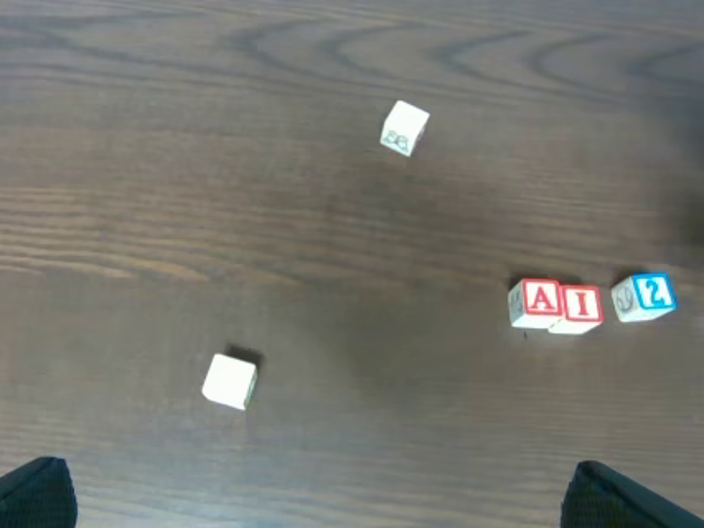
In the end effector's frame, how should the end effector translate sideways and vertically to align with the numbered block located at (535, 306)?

167 mm to the right / 112 mm down

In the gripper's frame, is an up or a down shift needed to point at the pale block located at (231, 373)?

Down

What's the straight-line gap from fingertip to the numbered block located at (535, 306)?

Approx. 355 mm

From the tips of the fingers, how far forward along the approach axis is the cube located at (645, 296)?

Approx. 297 mm

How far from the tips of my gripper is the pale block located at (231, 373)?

Approx. 294 mm

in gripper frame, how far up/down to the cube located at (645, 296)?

107 mm down

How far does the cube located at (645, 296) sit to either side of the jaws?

254 mm to the right

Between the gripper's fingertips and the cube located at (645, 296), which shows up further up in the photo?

The cube located at (645, 296)

